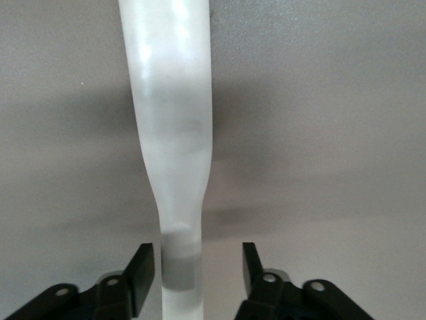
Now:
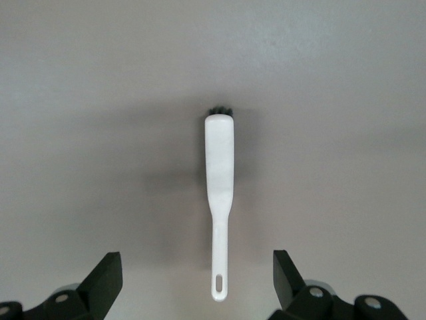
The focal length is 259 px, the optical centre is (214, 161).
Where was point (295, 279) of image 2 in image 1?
on the gripper
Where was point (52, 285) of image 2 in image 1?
out of view
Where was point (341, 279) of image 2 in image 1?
out of view
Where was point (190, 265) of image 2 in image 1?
hidden
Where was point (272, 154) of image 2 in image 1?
[309, 51]
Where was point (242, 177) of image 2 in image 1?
[234, 114]
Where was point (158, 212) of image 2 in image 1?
[53, 203]
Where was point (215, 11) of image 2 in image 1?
out of view
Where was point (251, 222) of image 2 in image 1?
[255, 220]
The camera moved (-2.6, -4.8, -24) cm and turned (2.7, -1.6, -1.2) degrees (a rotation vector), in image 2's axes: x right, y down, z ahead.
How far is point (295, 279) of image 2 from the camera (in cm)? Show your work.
Match in image 1: it moves with the camera, so can't triangulate
Depth ≈ 11.8 cm
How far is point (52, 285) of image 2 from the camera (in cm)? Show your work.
Match in image 1: out of view, so can't triangulate
Depth ≈ 50.8 cm
